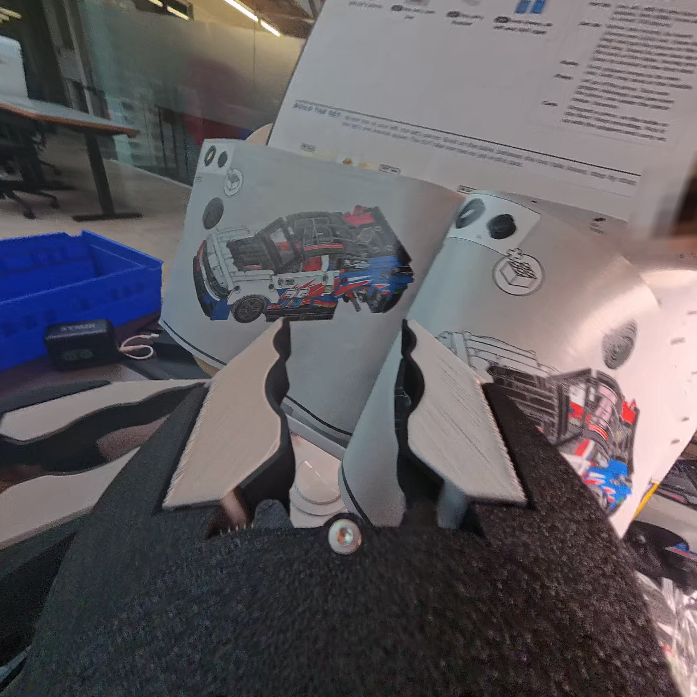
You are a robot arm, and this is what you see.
Comparing how far the surface at (688,290) and the surface at (375,32) are from the camera, the farther is the surface at (375,32).
The actual distance between the surface at (243,29) and the surface at (261,35) is close to 9.9 inches.
The surface at (498,143) appears at a camera distance of 7.8 inches.
Of the surface at (692,592) and the surface at (261,35), nearest the camera position is the surface at (692,592).
The depth of the surface at (582,451) is 6.1 inches.
The range from the camera to the surface at (243,29) is 129.1 inches.
From the surface at (688,290) to the surface at (375,32) it is 11.0 inches.
